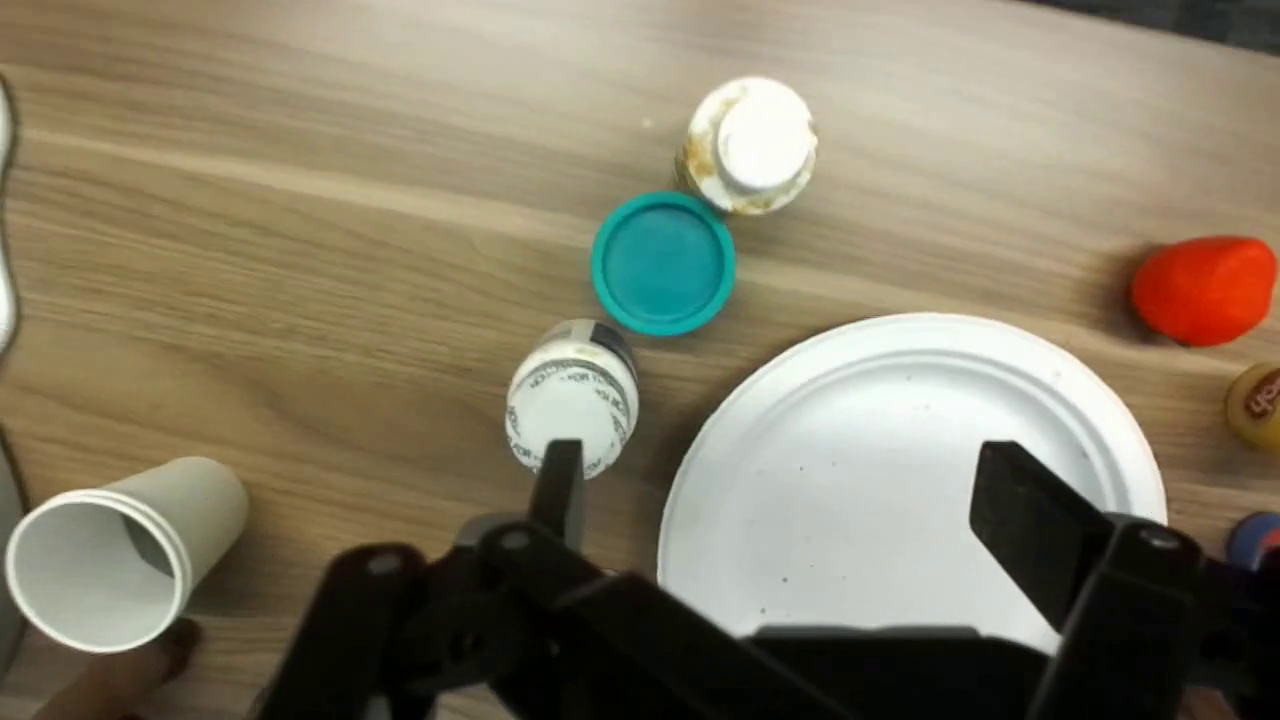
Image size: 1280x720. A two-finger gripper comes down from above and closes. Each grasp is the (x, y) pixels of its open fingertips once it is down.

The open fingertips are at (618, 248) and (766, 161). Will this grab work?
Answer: No

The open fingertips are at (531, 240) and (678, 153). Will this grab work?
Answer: No

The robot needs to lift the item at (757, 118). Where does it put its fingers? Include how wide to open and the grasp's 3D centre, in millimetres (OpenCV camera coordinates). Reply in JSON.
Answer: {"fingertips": [[688, 69], [790, 237]], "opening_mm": 63, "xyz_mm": [31, -68, 237]}

